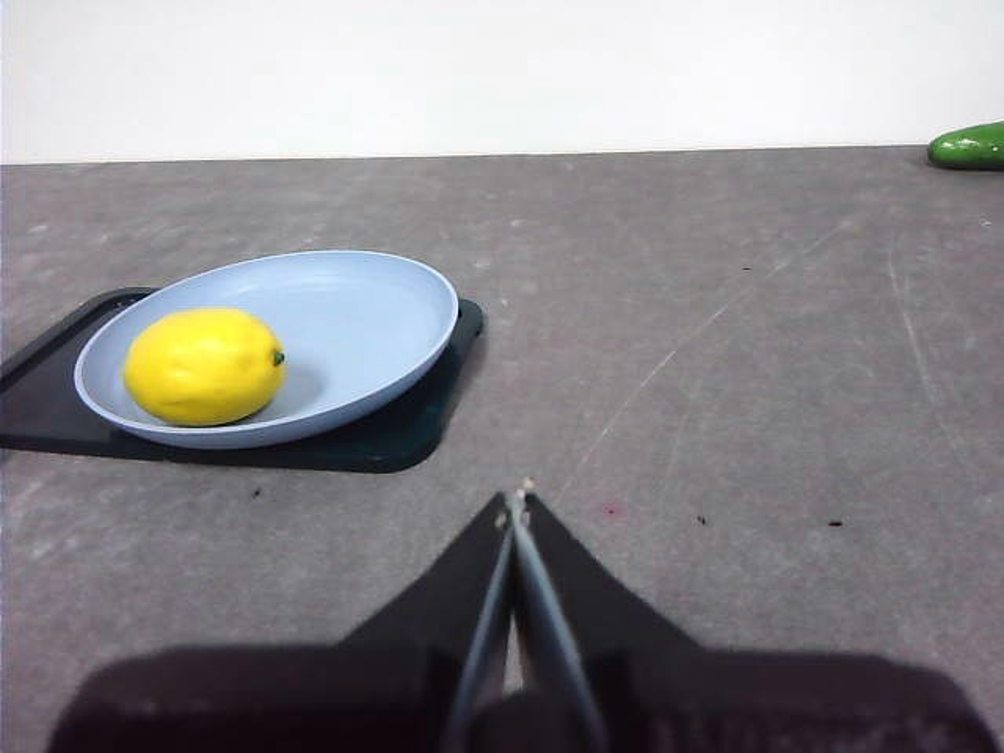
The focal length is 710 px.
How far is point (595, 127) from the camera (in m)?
0.728
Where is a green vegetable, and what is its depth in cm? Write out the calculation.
Location: (967, 145)
Endpoints: (964, 127), (964, 170)
Apparent size = 170 - 127 = 43 px
Actual size ≈ 3.7 cm
Depth = focal length · actual size / apparent size = 710 · 3.7 / 43 = 61.1 cm
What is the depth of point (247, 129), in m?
0.766
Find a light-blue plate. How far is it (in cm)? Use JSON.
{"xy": [361, 314], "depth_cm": 43.2}
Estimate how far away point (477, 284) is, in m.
0.495
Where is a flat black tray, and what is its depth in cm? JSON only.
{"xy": [392, 432], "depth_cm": 34.6}
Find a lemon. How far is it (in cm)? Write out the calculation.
Location: (206, 364)
Endpoints: (203, 308), (203, 425)
Apparent size = 425 - 308 = 117 px
Actual size ≈ 5.6 cm
Depth = focal length · actual size / apparent size = 710 · 5.6 / 117 = 34.0 cm
